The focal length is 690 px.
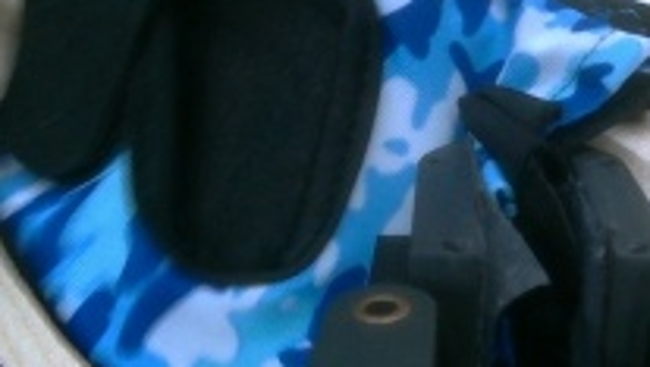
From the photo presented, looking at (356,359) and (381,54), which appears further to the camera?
(381,54)

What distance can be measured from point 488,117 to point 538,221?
0.02 m

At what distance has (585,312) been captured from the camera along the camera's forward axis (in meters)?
0.07

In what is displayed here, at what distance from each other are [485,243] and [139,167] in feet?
0.16

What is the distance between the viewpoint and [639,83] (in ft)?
0.29

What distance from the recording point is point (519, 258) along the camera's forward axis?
0.255 feet

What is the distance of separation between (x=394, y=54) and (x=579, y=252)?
0.04 m

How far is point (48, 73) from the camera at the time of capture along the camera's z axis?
0.10 meters

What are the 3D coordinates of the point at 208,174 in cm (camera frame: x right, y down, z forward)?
(-1.5, -0.1, 9.5)

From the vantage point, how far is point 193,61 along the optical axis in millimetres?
95

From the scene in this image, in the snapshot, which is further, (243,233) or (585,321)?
(243,233)

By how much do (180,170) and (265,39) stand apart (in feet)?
0.07

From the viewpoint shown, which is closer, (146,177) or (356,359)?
(356,359)

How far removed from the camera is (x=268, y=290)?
3.68 inches

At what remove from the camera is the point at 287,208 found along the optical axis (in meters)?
0.09

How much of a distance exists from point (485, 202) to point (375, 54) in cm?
2.4

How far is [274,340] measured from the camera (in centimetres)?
9.2

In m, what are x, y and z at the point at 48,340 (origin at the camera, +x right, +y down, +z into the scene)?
(-0.051, 0.029, 0.141)

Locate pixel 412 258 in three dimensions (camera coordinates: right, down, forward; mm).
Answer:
(9, 8, 69)

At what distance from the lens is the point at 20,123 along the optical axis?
10.1 cm

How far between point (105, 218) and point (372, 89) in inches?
1.79
